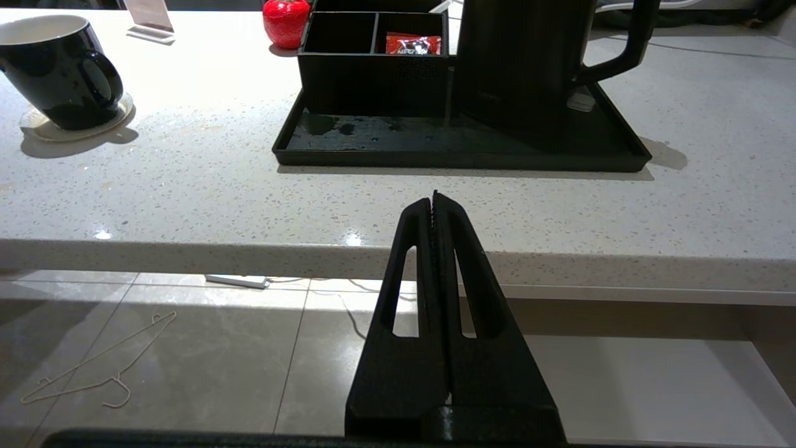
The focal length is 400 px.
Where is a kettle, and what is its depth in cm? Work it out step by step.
Location: (520, 72)
Opposite edges: (455, 66), (635, 66)
Size in the image = 635 − 455 = 180 px
Physical size ≈ 16.8 cm
Distance = focal length × physical size / size in the image = 400 × 16.8 / 180 = 37.3 cm
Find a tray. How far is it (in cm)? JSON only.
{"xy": [333, 140], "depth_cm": 39.1}
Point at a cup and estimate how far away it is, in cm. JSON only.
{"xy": [56, 67], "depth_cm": 37.6}
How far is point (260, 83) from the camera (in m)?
0.50
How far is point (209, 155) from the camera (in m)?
0.38
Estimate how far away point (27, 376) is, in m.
1.05
